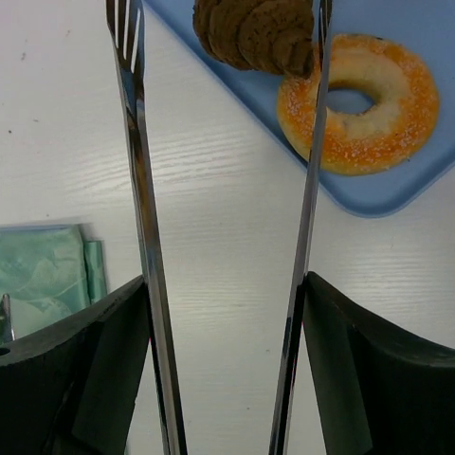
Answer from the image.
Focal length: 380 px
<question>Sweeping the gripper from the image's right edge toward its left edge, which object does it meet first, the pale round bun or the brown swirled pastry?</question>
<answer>the pale round bun</answer>
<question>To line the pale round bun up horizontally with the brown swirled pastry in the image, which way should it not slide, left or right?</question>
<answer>right</answer>
